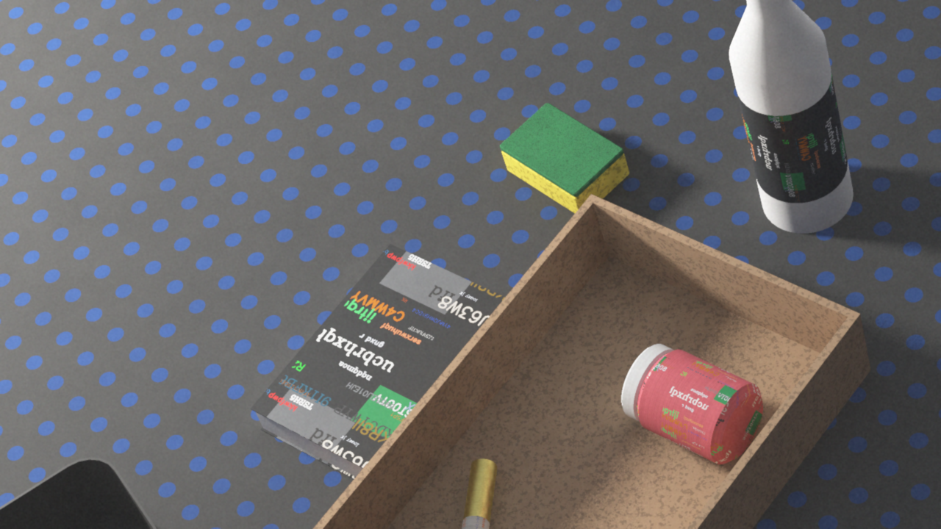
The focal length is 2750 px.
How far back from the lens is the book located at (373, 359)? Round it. 225 centimetres
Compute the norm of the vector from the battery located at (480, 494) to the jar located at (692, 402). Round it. 18 centimetres
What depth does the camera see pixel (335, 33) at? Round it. 254 centimetres
